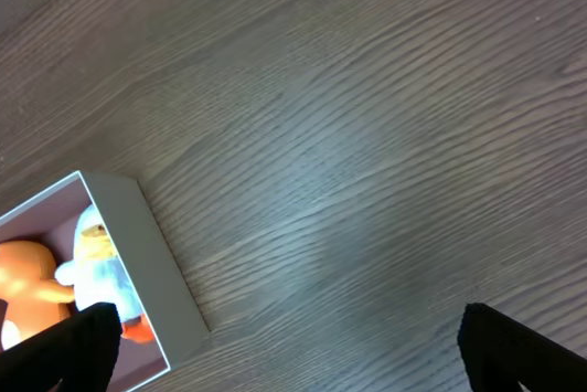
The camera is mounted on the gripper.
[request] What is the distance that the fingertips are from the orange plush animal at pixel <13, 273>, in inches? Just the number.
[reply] 15.1
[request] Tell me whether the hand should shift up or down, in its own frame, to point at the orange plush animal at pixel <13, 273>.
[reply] down
